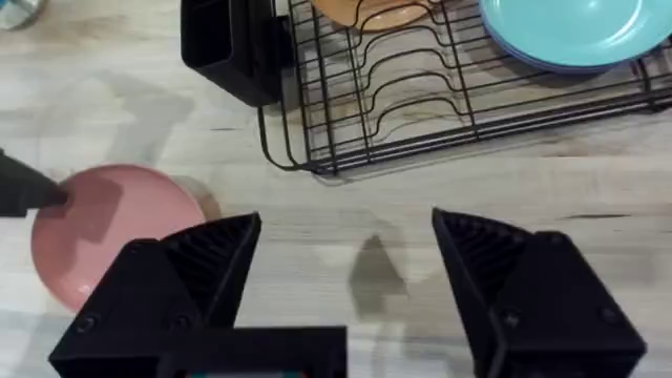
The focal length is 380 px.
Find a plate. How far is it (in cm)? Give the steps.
Location: (106, 225)
Edge pixels: (36, 270), (168, 176)
Apparent size = √((168 - 36)² + (270 - 176)²) = 162 px
Real size ≈ 16.8 cm
Distance from the camera = focal length · real size / apparent size = 380 · 16.8 / 162 = 39.4 cm
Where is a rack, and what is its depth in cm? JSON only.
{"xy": [441, 96], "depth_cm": 41.2}
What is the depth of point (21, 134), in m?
0.542
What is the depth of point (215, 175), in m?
0.455
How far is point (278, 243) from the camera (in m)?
0.418
